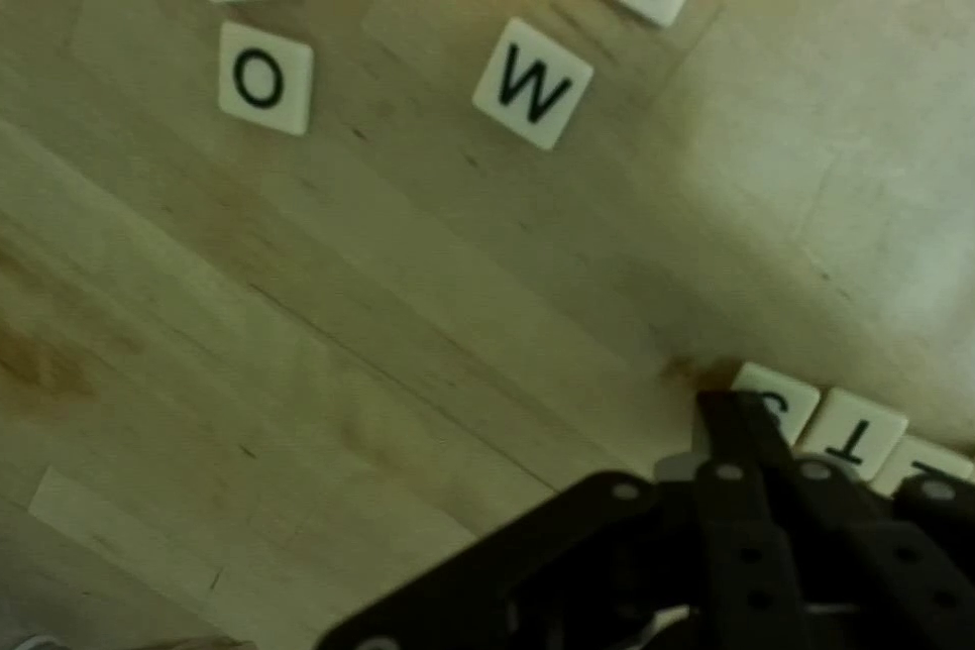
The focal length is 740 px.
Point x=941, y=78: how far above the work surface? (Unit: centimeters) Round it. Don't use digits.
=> zero centimetres
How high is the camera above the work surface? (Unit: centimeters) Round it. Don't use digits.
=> sixteen centimetres
